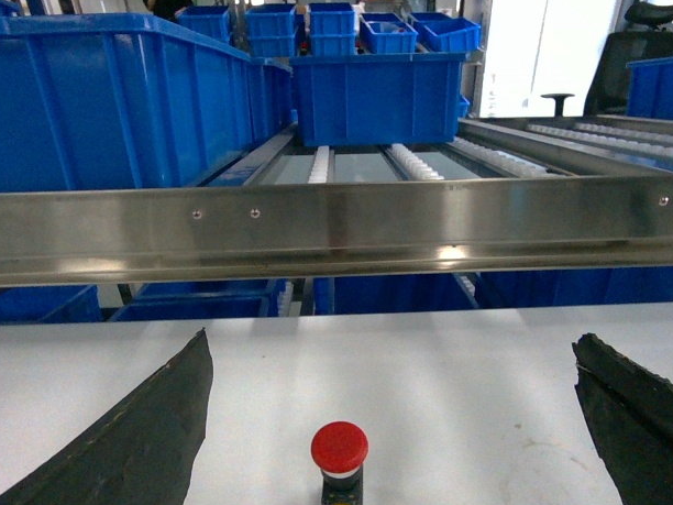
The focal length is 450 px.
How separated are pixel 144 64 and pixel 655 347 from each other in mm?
584

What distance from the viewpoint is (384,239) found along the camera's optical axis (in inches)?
17.46

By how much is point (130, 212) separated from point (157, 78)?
0.13m

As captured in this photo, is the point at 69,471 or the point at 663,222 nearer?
the point at 69,471

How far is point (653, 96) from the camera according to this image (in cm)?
118.4

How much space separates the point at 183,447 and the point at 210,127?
55.1cm

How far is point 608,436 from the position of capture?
0.288ft

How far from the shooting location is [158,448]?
0.256 feet

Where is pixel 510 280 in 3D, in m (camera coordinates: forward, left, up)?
(0.929, -0.368, -0.059)

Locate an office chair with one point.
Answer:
(650,33)

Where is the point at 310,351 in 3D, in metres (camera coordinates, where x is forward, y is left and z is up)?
(0.479, 0.027, -0.107)

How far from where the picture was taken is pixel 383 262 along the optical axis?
0.46 meters

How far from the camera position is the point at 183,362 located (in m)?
0.09

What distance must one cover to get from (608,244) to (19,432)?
0.59 m

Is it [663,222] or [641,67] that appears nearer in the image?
[663,222]

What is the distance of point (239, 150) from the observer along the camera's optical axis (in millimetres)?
752

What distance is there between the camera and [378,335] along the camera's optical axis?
500 mm

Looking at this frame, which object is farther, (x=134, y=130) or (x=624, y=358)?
(x=134, y=130)
